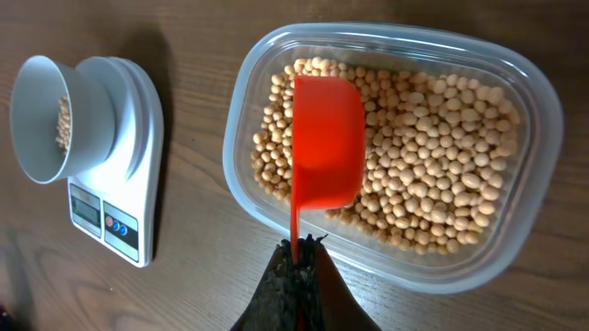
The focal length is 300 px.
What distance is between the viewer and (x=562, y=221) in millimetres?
169

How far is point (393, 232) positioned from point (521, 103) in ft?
0.274

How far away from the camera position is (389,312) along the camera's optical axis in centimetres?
21.8

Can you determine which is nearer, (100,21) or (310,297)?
(310,297)

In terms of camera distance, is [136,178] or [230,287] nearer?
[230,287]

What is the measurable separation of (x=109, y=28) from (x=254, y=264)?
0.327 meters

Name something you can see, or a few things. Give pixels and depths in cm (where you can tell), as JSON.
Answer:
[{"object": "clear container", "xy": [525, 101]}, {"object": "red scoop", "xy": [327, 142], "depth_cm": 11.0}]

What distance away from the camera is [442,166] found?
0.152m

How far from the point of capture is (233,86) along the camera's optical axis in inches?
10.79

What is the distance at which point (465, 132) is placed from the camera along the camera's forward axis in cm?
14.9

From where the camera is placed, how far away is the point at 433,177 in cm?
15.4

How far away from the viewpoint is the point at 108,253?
385 mm

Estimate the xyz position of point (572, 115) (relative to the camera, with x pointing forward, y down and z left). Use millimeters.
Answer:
(165, -27, -156)

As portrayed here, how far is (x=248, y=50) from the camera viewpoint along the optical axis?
0.264 metres

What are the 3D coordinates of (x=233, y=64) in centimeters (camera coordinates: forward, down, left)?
(27.3, -9.1, 5.3)

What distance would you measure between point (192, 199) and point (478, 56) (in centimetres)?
26.8

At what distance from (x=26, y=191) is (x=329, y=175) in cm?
58.7

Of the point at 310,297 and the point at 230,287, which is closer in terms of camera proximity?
the point at 310,297
